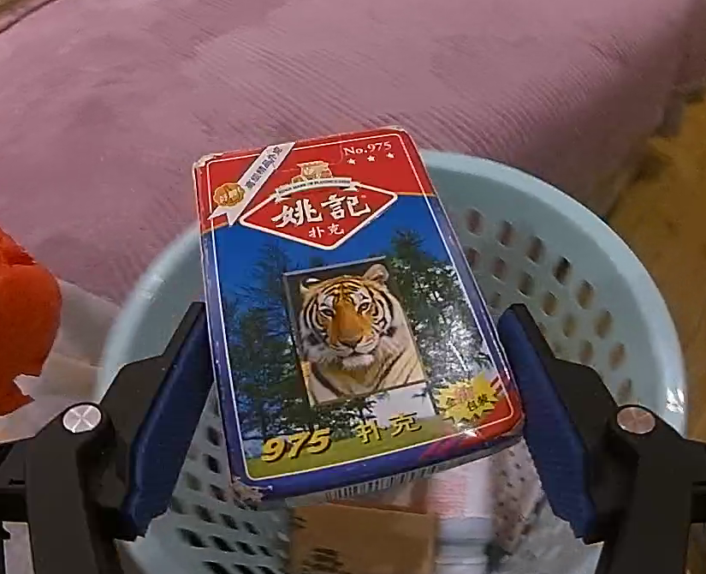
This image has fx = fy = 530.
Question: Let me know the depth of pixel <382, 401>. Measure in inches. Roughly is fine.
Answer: 4 in

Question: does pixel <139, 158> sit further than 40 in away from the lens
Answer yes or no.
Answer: no

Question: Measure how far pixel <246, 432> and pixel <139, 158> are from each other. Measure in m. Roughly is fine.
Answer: 0.62 m

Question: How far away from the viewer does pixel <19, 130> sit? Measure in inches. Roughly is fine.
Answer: 29 in

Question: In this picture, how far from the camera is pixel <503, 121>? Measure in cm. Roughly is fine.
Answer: 58 cm

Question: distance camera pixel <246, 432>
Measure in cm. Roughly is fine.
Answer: 10 cm

